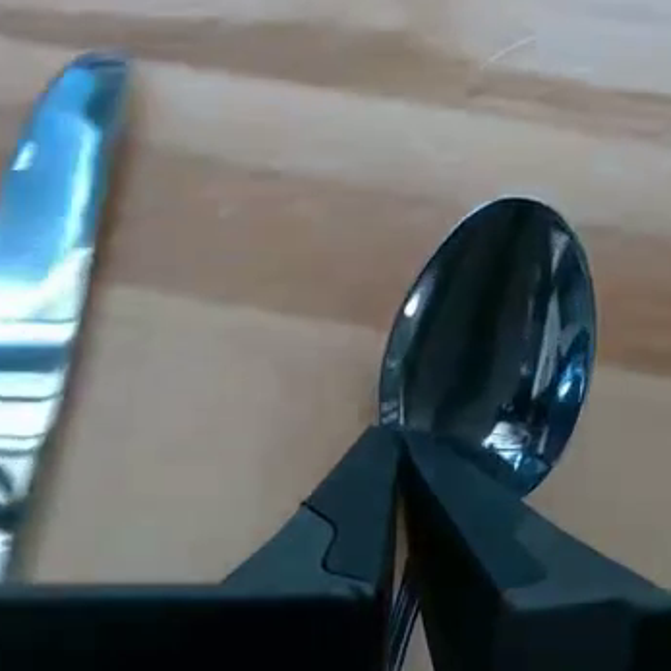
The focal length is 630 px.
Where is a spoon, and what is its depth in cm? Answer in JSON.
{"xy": [499, 368], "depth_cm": 10.5}
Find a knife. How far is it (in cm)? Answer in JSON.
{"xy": [14, 368], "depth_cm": 10.9}
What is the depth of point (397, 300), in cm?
11.2
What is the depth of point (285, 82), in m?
0.114
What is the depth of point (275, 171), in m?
0.113
